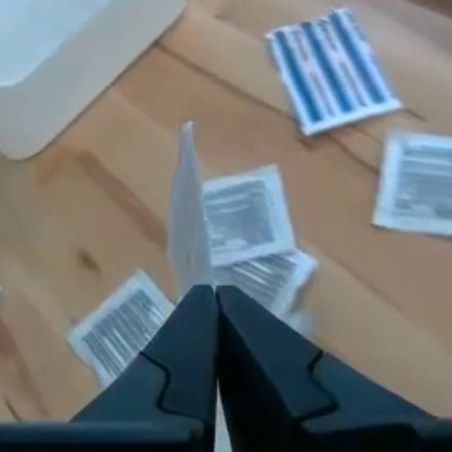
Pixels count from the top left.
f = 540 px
Determine whether the blue-and-white striped strip is narrower than 2.3 centimeters. (Y/N)
=> N
